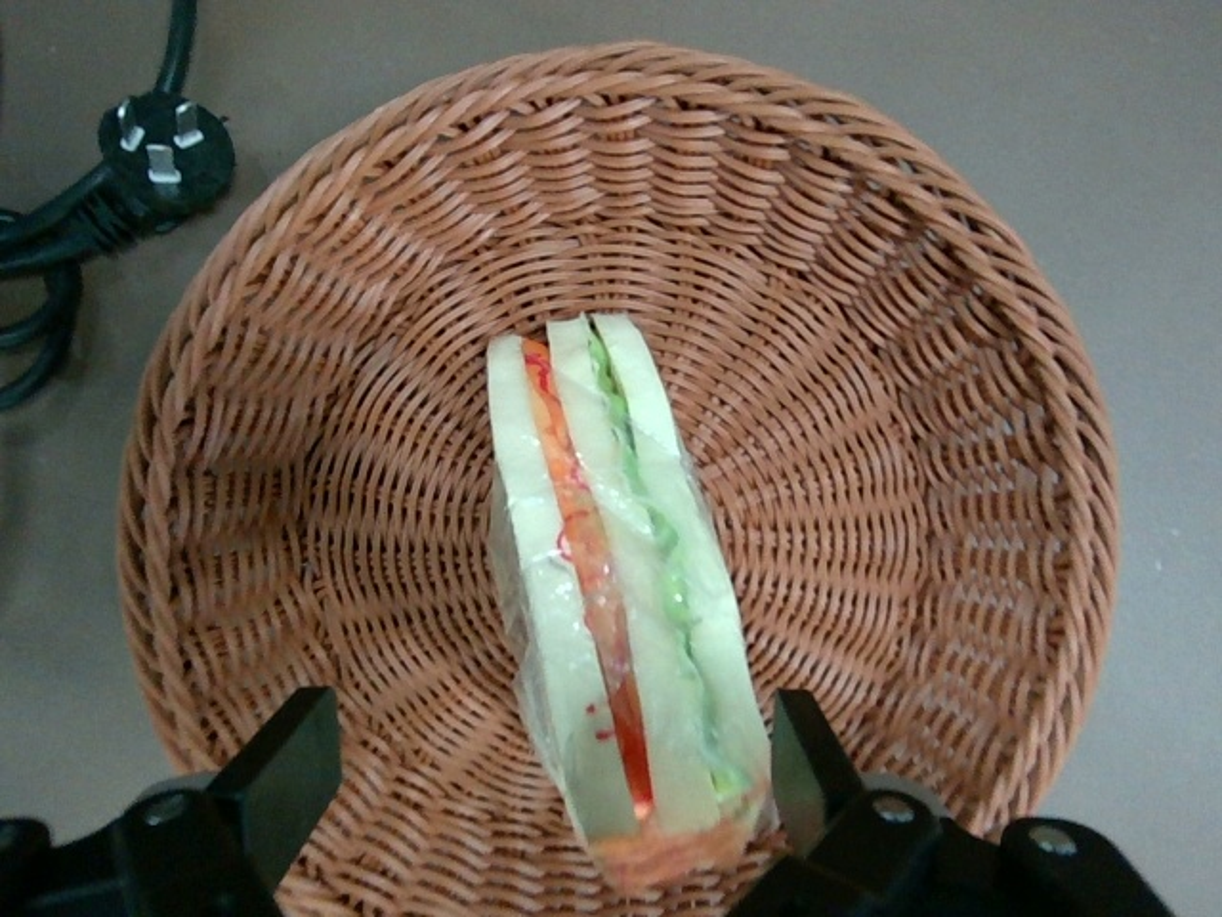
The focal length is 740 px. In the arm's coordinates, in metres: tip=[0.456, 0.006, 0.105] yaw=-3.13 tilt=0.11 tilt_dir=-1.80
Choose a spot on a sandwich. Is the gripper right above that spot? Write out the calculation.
Sandwich: at (611, 612)
Going straight down, the gripper lands at: (561, 705)
Offset right in the picture ≈ 0.012 m
Offset up in the picture ≈ 0.019 m
Picture right, in the arm's axes = (cos(yaw), sin(yaw)) = (cos(-3.13), sin(-3.13)) = (-1.000, -0.012)
Picture up, in the arm's axes = (-sin(yaw), cos(yaw)) = (0.012, -1.000)
Move = offset right × picture right + offset up × picture up = 0.012 × (-1.000, -0.012) + 0.019 × (0.012, -1.000) = (-0.012, -0.019) m
New position = tip + move = (0.456, 0.006) + (-0.012, -0.019) = (0.444, -0.013) m
Distance to move = √((-0.012)² + (-0.019)²) = 0.022 m
Lined up (within 0.02 m)? 0.022 ≥ 0.02, so no
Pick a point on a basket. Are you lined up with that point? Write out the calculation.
Basket: at (917, 383)
Going straight down, the gripper lands at: (561, 705)
Offset right in the picture ≈ 0.117 m
Offset up in the picture ≈ 0.075 m
Picture right, in the arm's axes = (cos(yaw), sin(yaw)) = (cos(-3.13), sin(-3.13)) = (-1.000, -0.012)
Picture up, in the arm's axes = (-sin(yaw), cos(yaw)) = (0.012, -1.000)
Move = offset right × picture right + offset up × picture up = 0.117 × (-1.000, -0.012) + 0.075 × (0.012, -1.000) = (-0.116, -0.076) m
New position = tip + move = (0.456, 0.006) + (-0.116, -0.076) = (0.340, -0.070) m
Distance to move = √((-0.116)² + (-0.076)²) = 0.139 m
Lined up (within 0.02 m)? 0.139 ≥ 0.02, so no
